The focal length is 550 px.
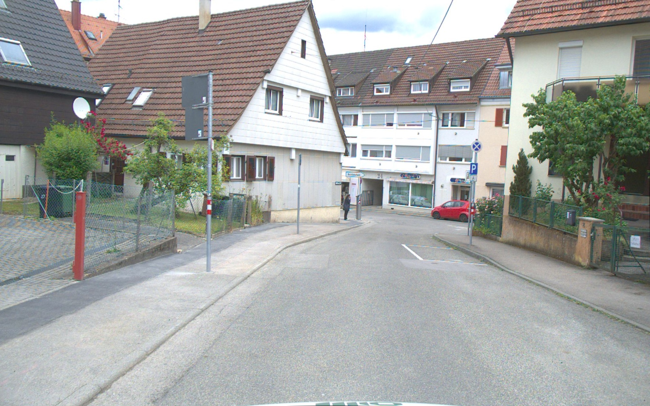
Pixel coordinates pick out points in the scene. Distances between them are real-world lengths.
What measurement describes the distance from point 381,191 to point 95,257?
46.1 metres

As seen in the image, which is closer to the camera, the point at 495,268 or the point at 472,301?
the point at 472,301

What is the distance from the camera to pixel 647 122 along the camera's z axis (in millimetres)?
14629

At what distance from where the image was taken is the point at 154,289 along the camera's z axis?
8432 mm

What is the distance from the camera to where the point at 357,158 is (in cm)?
5267

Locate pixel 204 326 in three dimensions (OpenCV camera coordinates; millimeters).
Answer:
(-1524, 1462, 6625)

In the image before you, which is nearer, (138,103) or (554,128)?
(554,128)

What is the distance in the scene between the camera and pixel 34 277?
28.6 feet

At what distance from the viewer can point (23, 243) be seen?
11.2 m

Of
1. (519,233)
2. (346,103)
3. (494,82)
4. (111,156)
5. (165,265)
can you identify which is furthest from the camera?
(346,103)

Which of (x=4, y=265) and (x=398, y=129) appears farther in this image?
(x=398, y=129)

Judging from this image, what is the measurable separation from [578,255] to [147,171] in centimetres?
1401

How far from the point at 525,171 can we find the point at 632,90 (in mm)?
4299

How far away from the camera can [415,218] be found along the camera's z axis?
43.2m

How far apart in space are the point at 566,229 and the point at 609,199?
139 centimetres

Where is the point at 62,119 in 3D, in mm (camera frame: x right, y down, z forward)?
(-11854, -3379, 24146)

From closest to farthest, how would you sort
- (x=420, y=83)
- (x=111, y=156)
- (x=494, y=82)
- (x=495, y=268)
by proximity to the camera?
(x=495, y=268), (x=111, y=156), (x=494, y=82), (x=420, y=83)

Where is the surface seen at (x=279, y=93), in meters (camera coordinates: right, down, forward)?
(-2.36, -4.71, 25.35)

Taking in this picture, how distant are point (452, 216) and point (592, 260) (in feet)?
94.8

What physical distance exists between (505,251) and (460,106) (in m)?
30.0

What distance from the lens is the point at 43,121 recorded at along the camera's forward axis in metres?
23.3

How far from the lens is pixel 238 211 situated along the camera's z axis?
19.7 meters

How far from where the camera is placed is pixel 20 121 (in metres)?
22.4
